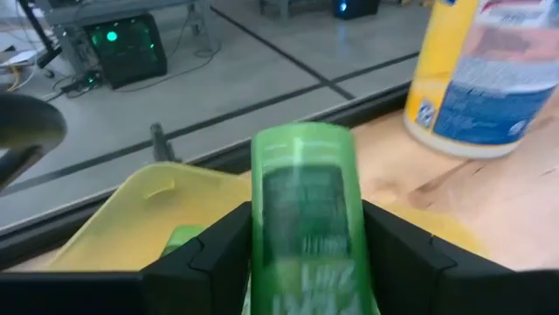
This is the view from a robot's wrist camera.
Q1. Does hugging the right side of the frame give less or more clearance from the yellow bin @ x=173, y=195 than hugging the left side?
A1. More.

Q2. Would shoving the yellow bin @ x=173, y=195 leftward bring it closer to the middle of the picture?
A2. No.

